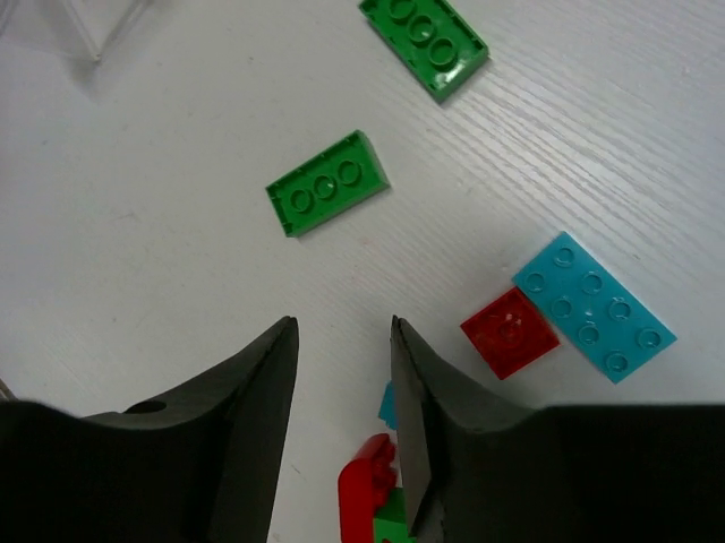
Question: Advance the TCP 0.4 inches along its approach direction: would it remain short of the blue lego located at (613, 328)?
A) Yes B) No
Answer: A

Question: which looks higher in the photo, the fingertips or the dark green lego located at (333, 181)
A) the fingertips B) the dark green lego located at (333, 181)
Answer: B

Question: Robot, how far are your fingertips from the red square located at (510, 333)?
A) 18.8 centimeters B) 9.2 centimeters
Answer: B

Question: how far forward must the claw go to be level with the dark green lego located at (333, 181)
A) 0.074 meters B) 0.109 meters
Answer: B

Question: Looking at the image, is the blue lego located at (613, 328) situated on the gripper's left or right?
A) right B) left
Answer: A

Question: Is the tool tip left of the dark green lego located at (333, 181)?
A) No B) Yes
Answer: A

